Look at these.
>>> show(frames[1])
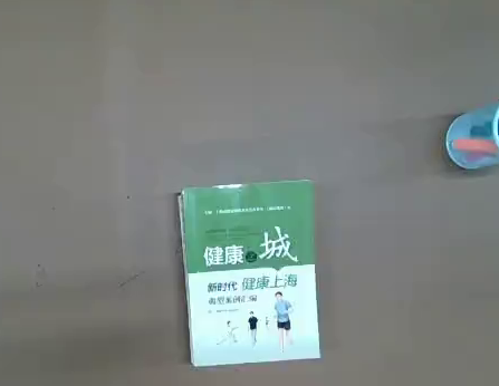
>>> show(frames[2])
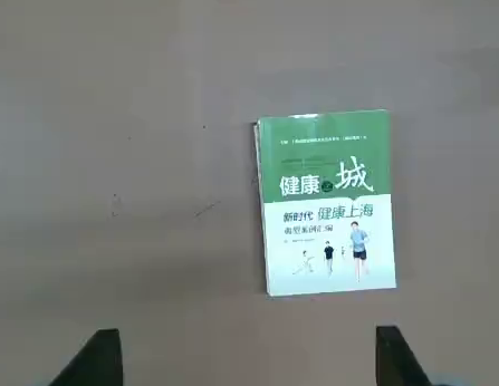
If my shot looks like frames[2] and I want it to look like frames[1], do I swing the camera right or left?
Right.
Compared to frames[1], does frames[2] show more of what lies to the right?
No.
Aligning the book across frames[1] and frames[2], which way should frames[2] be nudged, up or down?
Down.
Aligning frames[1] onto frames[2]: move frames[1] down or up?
Up.
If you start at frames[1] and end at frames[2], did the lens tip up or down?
Down.
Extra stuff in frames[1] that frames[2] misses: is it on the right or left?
Right.
